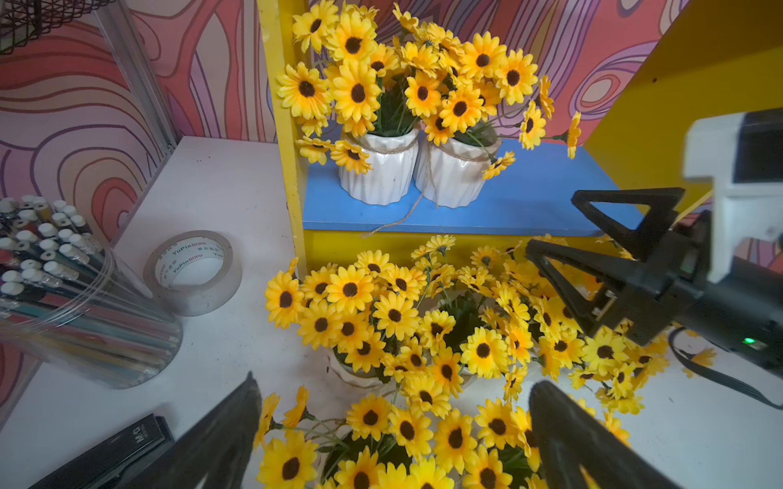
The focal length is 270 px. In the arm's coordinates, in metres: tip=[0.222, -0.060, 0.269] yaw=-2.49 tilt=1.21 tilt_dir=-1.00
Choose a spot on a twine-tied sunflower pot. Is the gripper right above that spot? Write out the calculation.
Twine-tied sunflower pot: at (379, 187)
Where the gripper would land: (352, 456)
Offset right in the picture ≈ 0.002 m
Offset up in the picture ≈ 0.217 m
Picture right, in the arm's axes = (cos(yaw), sin(yaw)) = (cos(-2.49), sin(-2.49)) = (-0.795, -0.606)
Picture up, in the arm's axes = (-sin(yaw), cos(yaw)) = (0.606, -0.795)
Move = offset right × picture right + offset up × picture up = 0.002 × (-0.795, -0.606) + 0.217 × (0.606, -0.795) = (0.130, -0.174) m
Goal = tip + move = (0.222, -0.060) + (0.130, -0.174) = (0.352, -0.234) m
Distance to move = √(0.130² + (-0.174)²) = 0.217 m
Lined up (within 0.02 m)? 0.217 ≥ 0.02, so no
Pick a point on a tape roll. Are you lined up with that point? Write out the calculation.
Tape roll: at (191, 247)
Where the gripper would land: (352, 456)
Offset right in the picture ≈ -0.237 m
Offset up in the picture ≈ 0.224 m
Picture right, in the arm's axes = (cos(yaw), sin(yaw)) = (cos(-2.49), sin(-2.49)) = (-0.795, -0.606)
Picture up, in the arm's axes = (-sin(yaw), cos(yaw)) = (0.606, -0.795)
Move = offset right × picture right + offset up × picture up = -0.237 × (-0.795, -0.606) + 0.224 × (0.606, -0.795) = (0.324, -0.034) m
Goal = tip + move = (0.222, -0.060) + (0.324, -0.034) = (0.546, -0.094) m
Distance to move = √(0.324² + (-0.034)²) = 0.326 m
Lined up (within 0.02 m)? 0.326 ≥ 0.02, so no
